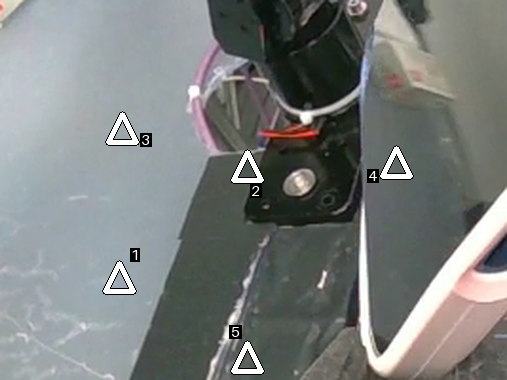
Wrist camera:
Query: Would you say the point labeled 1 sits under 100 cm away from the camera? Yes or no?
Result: Yes
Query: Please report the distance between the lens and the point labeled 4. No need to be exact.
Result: Around 13 cm
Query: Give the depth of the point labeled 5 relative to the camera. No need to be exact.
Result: Around 44 cm
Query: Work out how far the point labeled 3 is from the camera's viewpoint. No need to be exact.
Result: Around 62 cm
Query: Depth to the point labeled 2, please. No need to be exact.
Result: Around 53 cm
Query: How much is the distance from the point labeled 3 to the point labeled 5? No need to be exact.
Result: Around 24 cm
